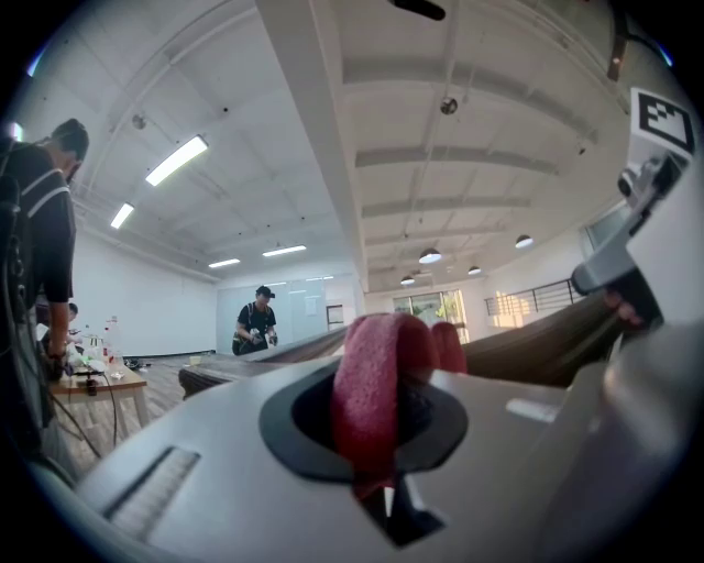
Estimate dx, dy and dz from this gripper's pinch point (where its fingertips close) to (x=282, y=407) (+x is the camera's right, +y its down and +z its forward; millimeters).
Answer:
(-40, 5, -52)

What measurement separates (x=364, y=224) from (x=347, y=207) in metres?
3.17

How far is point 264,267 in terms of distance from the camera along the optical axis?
17.163 feet

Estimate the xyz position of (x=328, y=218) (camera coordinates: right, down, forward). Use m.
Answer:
(-0.675, -1.473, 4.169)

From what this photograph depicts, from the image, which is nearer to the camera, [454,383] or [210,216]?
[454,383]

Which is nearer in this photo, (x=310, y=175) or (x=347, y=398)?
(x=347, y=398)

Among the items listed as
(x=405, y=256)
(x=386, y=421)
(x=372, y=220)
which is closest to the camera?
(x=386, y=421)

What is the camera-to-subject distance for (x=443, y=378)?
2.83 inches

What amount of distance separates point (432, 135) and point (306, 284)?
4802 millimetres

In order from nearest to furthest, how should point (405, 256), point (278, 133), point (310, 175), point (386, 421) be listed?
1. point (386, 421)
2. point (278, 133)
3. point (310, 175)
4. point (405, 256)

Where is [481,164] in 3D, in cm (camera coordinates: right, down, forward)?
(275.1, -239.1, 265.6)

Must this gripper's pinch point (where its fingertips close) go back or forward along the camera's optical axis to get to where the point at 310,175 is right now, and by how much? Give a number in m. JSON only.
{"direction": "forward", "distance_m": 2.777}

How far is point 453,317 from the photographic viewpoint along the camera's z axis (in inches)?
270.20

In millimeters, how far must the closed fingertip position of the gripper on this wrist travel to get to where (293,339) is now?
5115

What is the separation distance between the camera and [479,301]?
22.417 feet

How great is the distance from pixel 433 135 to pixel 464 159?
2.927 feet

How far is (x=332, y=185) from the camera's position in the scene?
130.0 centimetres

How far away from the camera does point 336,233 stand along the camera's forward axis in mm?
4820

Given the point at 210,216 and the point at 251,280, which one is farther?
the point at 251,280

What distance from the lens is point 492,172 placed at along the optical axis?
9.330ft

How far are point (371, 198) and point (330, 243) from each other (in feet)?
6.74

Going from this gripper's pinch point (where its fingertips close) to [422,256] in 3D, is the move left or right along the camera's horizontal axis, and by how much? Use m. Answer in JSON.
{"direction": "right", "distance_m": 1.565}

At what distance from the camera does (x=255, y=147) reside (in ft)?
6.78

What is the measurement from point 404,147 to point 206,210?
4.58 m

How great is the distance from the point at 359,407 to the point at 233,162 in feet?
11.88

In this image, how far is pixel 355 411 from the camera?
0.07 metres

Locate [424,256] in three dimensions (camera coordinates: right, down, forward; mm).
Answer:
(1590, -404, 3590)
